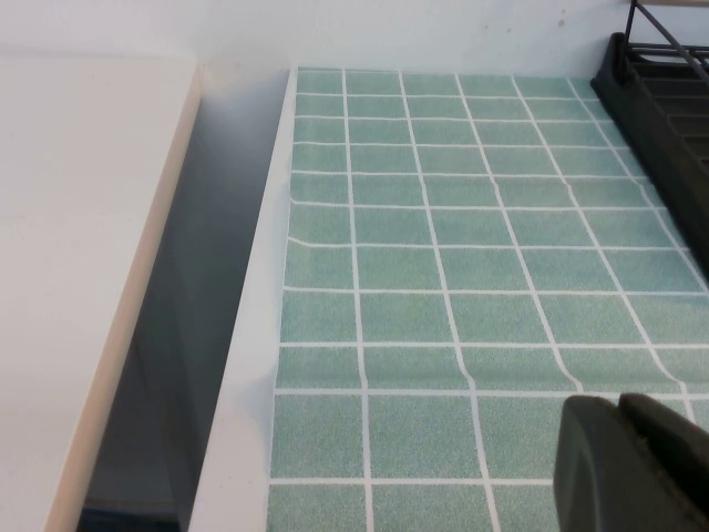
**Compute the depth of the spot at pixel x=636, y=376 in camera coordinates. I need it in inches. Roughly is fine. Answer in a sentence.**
The spot at pixel x=636, y=376 is at a depth of 13 inches.

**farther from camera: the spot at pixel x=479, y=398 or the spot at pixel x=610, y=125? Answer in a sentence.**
Of the spot at pixel x=479, y=398 and the spot at pixel x=610, y=125, the more remote from the camera is the spot at pixel x=610, y=125.

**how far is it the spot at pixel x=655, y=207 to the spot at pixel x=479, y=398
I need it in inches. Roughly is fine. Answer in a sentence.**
Measured in 3D, the distance from the spot at pixel x=655, y=207 to the spot at pixel x=479, y=398 is 9 inches.

